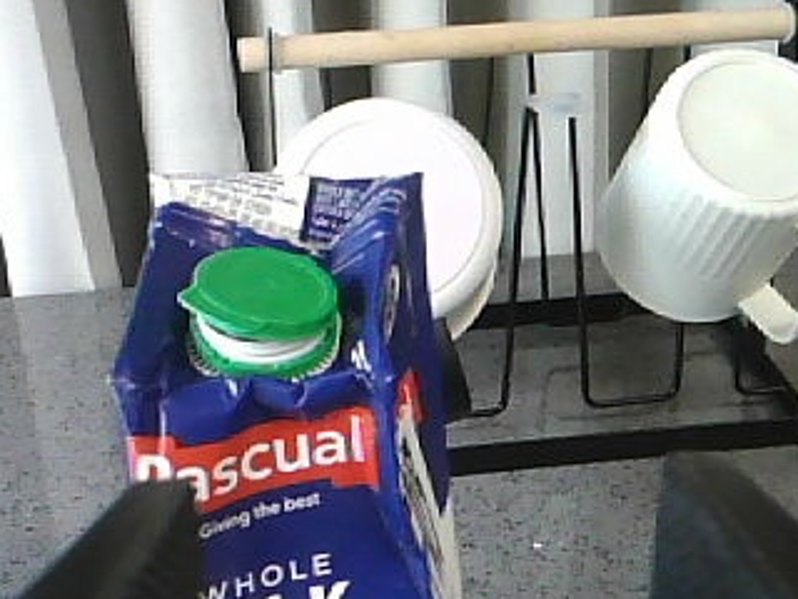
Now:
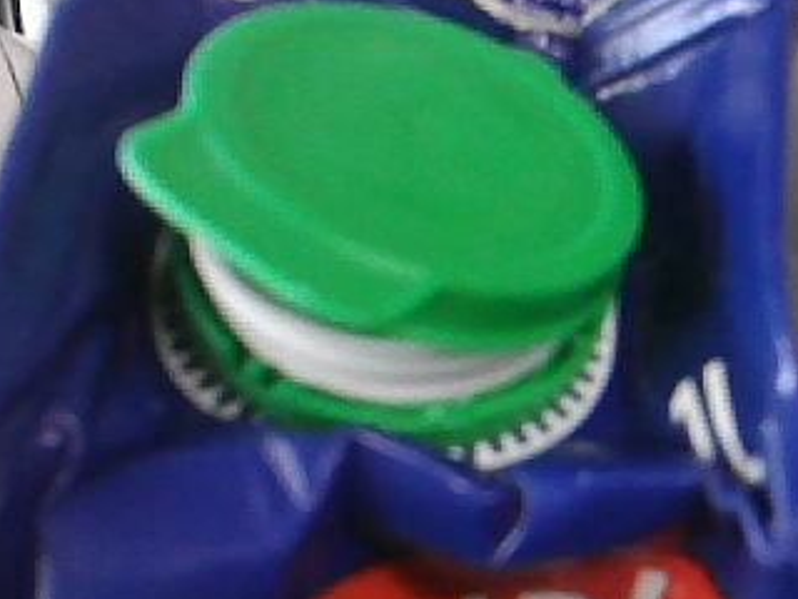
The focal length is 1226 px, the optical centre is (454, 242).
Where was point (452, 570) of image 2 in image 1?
moved
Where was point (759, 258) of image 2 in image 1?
moved
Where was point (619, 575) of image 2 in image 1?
moved
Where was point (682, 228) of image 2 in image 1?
moved
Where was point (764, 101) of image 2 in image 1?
moved
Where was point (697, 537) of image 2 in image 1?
on the gripper
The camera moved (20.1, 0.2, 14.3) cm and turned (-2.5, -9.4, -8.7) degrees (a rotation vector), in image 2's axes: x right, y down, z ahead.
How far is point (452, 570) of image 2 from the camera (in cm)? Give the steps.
In image 1: it moved, so can't triangulate
Estimated depth: about 7.8 cm
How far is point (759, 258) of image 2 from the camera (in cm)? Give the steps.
In image 1: it moved, so can't triangulate
Estimated depth: about 7.8 cm
